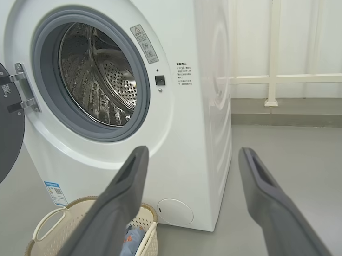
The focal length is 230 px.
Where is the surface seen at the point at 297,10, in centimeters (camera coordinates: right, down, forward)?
(60.8, -56.5, 104.1)

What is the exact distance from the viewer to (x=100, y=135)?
0.637m

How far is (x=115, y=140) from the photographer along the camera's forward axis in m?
0.631

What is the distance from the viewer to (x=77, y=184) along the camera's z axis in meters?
0.739

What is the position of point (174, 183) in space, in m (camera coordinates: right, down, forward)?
(0.007, 0.139, 0.597)

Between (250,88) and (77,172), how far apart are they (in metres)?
1.016

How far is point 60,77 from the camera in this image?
0.642 meters

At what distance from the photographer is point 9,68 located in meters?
0.604

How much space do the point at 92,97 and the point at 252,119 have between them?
84.1 cm

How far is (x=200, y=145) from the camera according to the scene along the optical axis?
516 mm

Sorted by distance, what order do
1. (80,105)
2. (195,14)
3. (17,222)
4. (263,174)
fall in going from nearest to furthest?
(263,174)
(195,14)
(80,105)
(17,222)

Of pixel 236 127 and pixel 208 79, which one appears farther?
pixel 236 127

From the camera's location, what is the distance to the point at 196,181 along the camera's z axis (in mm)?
567

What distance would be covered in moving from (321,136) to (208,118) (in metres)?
0.792

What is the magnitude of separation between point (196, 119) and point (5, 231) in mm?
769

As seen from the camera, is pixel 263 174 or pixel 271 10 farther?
pixel 271 10

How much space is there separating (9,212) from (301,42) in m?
1.461

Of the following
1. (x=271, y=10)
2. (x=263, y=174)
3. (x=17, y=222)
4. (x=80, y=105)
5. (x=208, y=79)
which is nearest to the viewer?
(x=263, y=174)

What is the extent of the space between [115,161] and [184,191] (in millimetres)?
208

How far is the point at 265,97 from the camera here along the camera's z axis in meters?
1.308

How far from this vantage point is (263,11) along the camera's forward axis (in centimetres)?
108.6

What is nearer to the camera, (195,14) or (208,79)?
(195,14)

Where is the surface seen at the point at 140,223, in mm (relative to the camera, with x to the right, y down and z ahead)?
(-80, 253, 630)
